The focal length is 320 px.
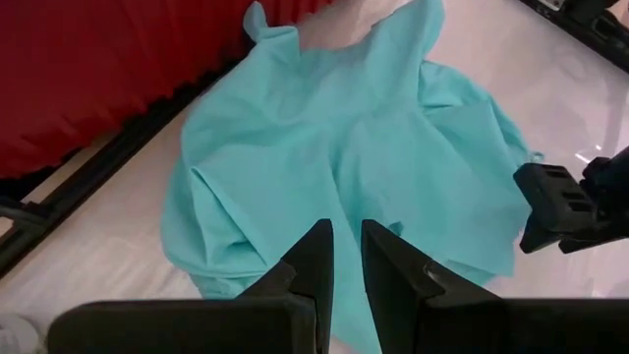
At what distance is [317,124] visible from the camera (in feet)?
1.112

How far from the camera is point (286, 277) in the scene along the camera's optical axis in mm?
66

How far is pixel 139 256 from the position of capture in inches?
12.56

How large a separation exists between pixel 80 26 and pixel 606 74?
747 mm

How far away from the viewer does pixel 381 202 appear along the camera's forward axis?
33.6 centimetres

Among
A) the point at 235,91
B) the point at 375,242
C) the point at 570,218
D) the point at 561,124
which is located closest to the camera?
the point at 375,242

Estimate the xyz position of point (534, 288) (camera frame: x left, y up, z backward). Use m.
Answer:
(-0.269, -0.134, -0.390)

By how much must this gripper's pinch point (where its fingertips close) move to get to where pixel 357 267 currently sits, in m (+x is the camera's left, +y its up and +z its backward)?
(-0.027, -0.062, -0.186)

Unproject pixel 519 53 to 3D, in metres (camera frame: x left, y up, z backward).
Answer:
(-0.338, 0.212, -0.526)

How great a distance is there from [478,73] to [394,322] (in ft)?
1.713

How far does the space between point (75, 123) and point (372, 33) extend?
325 mm

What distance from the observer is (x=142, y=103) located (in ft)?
1.037

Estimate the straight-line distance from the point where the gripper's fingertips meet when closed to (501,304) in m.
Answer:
0.074

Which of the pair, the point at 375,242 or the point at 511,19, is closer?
the point at 375,242

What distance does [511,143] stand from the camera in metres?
0.403

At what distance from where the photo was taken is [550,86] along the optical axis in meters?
0.514

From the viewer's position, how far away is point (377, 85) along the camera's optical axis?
1.201 feet

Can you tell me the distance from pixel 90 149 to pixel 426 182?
364mm

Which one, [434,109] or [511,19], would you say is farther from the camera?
[511,19]

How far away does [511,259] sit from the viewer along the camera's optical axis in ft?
1.247

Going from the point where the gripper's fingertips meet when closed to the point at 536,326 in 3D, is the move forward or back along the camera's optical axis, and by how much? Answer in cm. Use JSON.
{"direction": "back", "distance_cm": 7.4}

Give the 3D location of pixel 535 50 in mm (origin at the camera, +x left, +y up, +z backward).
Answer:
(-371, 220, -535)

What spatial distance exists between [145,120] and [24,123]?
13.0cm

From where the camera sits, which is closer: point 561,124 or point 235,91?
point 235,91

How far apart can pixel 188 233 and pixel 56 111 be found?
140 mm

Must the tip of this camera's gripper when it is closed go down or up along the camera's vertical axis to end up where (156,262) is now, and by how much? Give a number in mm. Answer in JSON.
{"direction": "down", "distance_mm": 64}

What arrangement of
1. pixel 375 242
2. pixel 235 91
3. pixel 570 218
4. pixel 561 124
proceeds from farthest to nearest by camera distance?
pixel 561 124 > pixel 235 91 > pixel 570 218 > pixel 375 242
